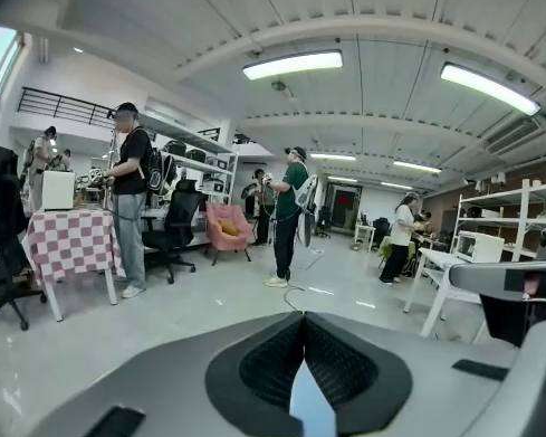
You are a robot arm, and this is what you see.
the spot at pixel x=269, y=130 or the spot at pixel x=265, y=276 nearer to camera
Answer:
The spot at pixel x=265, y=276
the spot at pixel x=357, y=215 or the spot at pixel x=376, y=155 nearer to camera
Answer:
The spot at pixel x=376, y=155
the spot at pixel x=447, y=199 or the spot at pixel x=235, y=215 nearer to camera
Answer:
The spot at pixel x=235, y=215
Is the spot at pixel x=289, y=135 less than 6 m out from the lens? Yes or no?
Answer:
Yes
